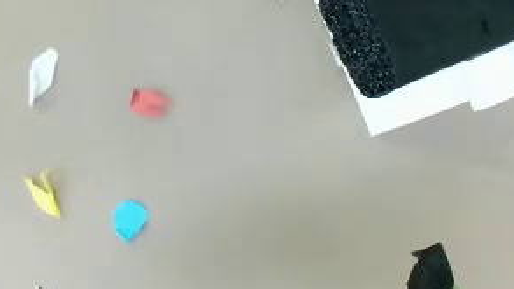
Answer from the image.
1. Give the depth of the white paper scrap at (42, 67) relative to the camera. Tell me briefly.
The white paper scrap at (42, 67) appears at a camera distance of 0.371m.
